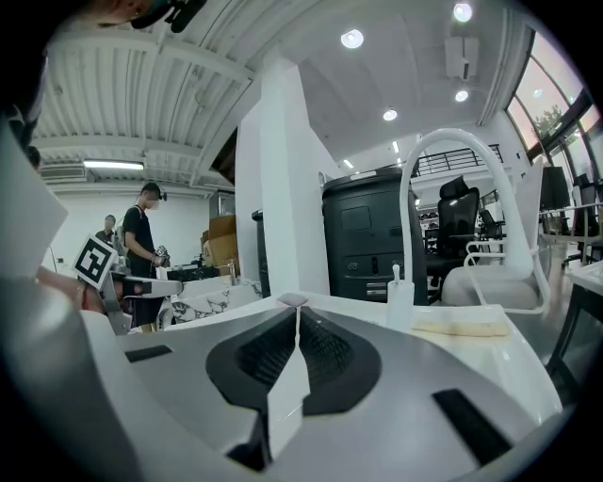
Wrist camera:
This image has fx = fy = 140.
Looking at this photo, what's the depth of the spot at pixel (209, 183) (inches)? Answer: 116.8
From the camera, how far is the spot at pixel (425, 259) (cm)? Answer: 61.6
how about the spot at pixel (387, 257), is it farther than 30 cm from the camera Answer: Yes
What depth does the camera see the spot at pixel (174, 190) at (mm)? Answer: 2582
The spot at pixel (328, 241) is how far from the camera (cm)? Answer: 81.2
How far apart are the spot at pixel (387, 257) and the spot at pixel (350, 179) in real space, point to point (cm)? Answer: 44.0
